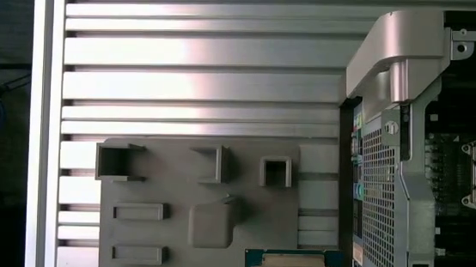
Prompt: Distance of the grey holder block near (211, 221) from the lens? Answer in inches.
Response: 9.2 in

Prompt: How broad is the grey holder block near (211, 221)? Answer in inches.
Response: 1.3 in

